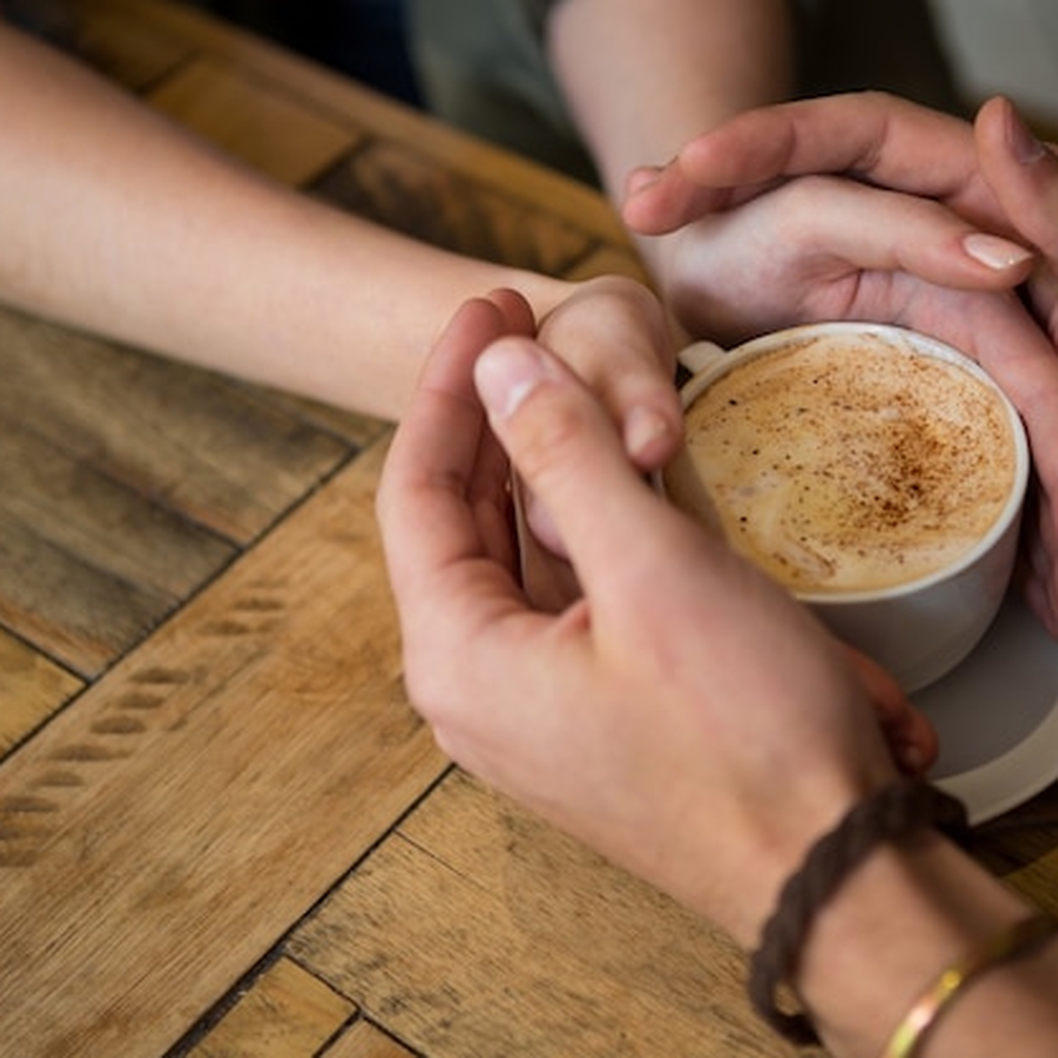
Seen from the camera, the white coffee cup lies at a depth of 637 millimeters.
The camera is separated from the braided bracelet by 555 millimeters.
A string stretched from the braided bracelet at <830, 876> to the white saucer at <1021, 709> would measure 112 millimeters.
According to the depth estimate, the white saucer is 646 millimeters from the camera.
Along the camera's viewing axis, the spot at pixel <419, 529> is 610 millimeters out.
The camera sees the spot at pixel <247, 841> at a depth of 643 millimeters.
